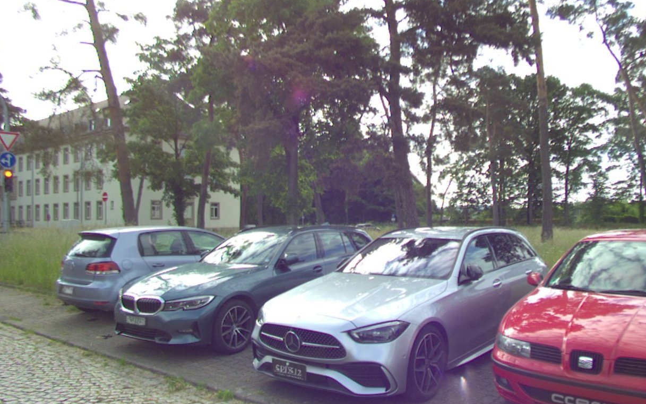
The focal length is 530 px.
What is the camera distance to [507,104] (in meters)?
51.0

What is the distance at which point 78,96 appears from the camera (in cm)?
2443

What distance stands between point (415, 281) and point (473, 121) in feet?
33.3

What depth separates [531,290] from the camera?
4589 mm

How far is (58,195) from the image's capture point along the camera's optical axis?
6990 cm

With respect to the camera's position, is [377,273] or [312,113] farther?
[312,113]

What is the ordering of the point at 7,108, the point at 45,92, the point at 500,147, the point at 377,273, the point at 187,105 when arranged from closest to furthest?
the point at 377,273, the point at 45,92, the point at 187,105, the point at 7,108, the point at 500,147

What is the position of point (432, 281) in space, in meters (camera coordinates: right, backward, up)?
(1.06, -5.08, -0.74)

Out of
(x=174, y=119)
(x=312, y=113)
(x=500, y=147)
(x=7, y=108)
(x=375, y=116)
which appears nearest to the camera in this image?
(x=375, y=116)

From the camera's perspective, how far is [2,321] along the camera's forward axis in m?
8.61

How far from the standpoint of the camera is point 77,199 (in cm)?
6662

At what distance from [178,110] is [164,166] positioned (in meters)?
3.79

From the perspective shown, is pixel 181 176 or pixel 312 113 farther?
pixel 181 176

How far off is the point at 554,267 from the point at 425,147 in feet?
35.7

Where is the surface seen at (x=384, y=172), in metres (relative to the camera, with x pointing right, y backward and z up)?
(1.49, -12.67, 0.70)

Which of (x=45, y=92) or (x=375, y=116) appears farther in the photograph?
(x=45, y=92)

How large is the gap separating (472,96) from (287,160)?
15089 mm

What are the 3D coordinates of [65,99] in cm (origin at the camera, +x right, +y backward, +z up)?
(-1302, -2734, 503)

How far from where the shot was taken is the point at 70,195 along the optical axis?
67.7m

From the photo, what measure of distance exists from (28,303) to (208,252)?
162 inches

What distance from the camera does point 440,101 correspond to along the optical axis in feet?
45.5

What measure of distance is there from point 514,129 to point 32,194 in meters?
64.4

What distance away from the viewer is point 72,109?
1096 inches
